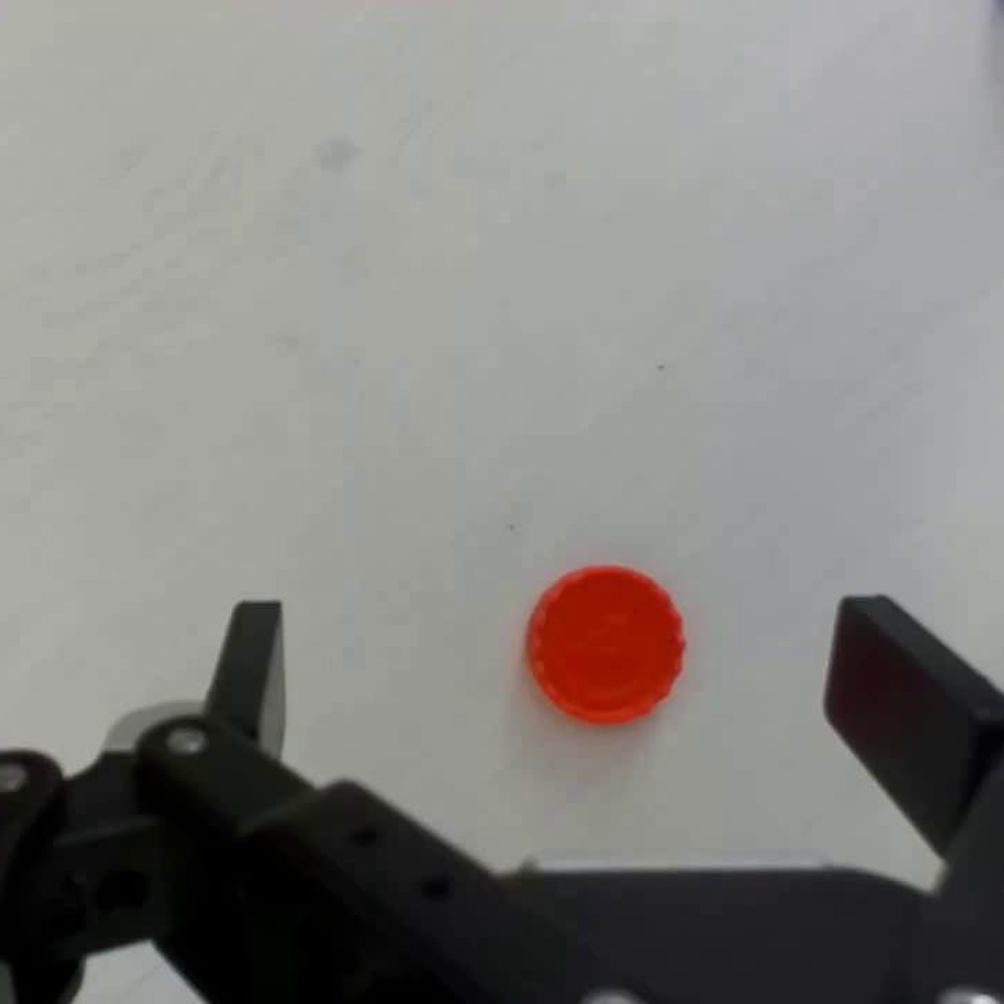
What's the minimum gripper opening that fits around the red disc? I need it in cm. about 3.2 centimetres
